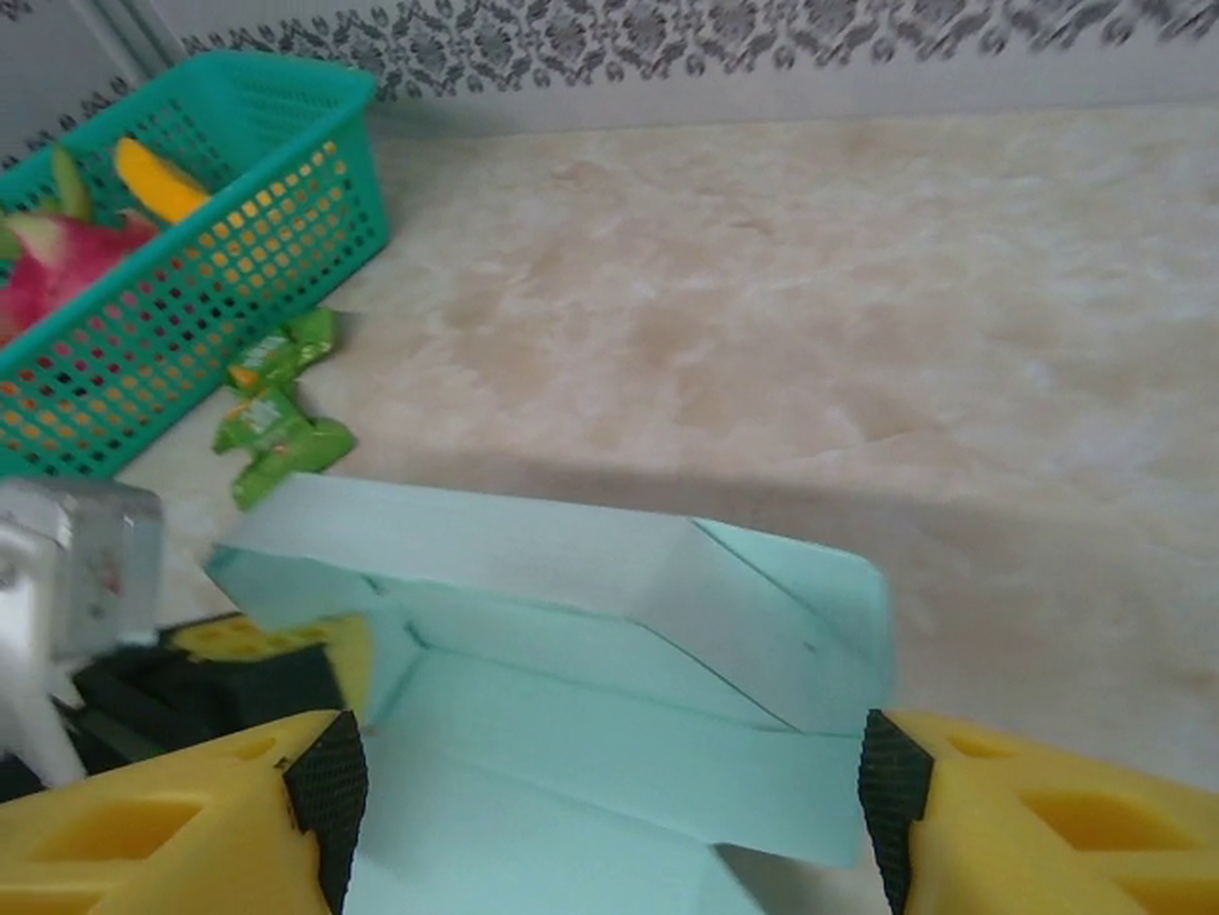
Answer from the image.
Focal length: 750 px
A vertical line sweeps across the photo from left to right. Which does it reach last, the green packet located at (269, 363) or the dragon fruit located at (69, 252)? Answer: The green packet
When swapping the dragon fruit located at (69, 252) and the green packet located at (269, 363), which object travels toward the left of the frame: the dragon fruit located at (69, 252) or the green packet located at (269, 363)? Answer: The green packet
